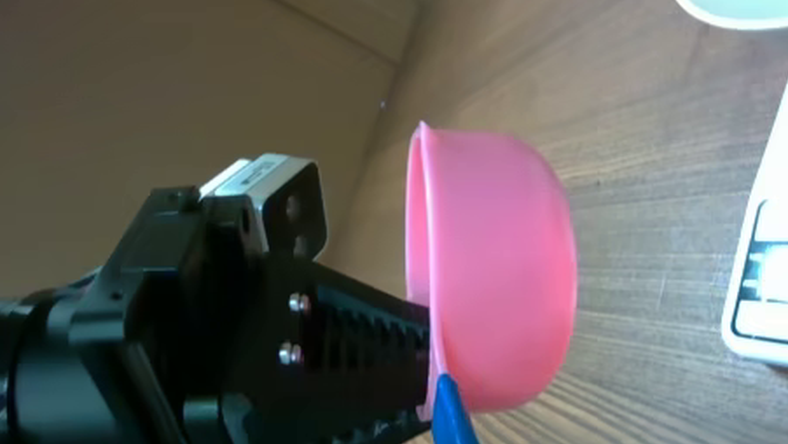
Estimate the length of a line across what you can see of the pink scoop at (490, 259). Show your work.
Real span ≈ 6.2 cm
Edge pixels: (490, 133), (490, 409)
Span in pixels = 409 - 133 = 276 px
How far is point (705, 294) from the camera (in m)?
0.25
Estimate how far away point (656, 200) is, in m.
0.30
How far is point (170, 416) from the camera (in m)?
0.14
